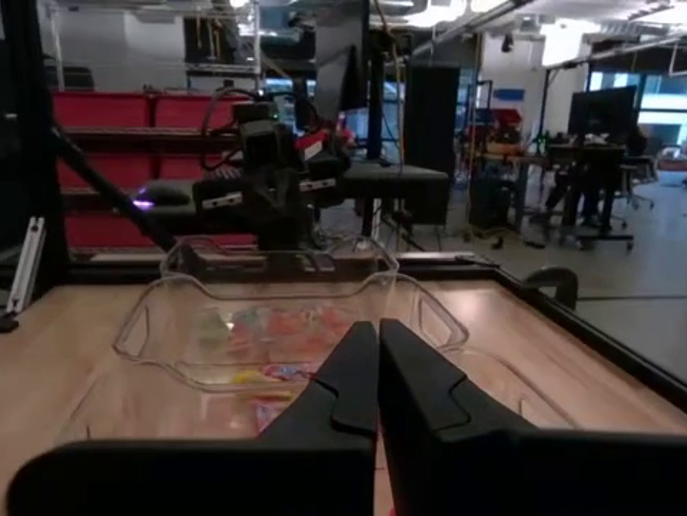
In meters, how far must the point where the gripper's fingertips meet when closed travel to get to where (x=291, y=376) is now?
0.389

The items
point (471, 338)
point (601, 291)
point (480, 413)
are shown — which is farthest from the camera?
point (601, 291)

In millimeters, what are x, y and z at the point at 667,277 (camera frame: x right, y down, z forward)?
(2373, 142, 3497)

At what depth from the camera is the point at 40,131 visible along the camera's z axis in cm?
64.1

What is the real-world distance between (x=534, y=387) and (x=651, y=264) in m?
4.024

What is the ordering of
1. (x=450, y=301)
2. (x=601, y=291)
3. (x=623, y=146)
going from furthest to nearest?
(x=623, y=146)
(x=601, y=291)
(x=450, y=301)

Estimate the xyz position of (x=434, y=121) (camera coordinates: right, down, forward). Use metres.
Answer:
(0.786, -1.190, 4.088)

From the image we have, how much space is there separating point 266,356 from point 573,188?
4710mm

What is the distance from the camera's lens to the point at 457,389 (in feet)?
0.235

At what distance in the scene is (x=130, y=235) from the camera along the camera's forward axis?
2747 millimetres

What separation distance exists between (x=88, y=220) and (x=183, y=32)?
270.5cm

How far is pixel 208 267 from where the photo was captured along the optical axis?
28.95 inches

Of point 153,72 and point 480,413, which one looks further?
point 153,72

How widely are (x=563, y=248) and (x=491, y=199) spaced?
3.277 ft

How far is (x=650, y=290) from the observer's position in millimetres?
3214

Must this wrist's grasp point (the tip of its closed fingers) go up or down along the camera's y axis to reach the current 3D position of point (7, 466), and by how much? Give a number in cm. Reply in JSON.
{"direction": "down", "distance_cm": 13.8}

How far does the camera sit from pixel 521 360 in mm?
539

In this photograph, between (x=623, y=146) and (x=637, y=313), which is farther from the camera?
(x=623, y=146)

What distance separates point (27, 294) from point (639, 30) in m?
6.406

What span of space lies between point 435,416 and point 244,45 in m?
5.235

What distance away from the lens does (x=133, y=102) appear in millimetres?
2564

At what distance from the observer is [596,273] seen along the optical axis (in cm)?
356.4

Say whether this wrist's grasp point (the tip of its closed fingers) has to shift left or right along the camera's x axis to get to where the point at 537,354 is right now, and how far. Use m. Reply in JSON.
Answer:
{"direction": "right", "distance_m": 0.221}

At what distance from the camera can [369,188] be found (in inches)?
43.87

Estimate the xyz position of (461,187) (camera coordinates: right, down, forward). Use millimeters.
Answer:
(1345, -811, 5397)

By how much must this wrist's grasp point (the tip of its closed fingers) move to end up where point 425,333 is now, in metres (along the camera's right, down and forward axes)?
(0.099, 0.077, 0.487)

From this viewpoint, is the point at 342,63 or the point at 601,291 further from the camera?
the point at 601,291
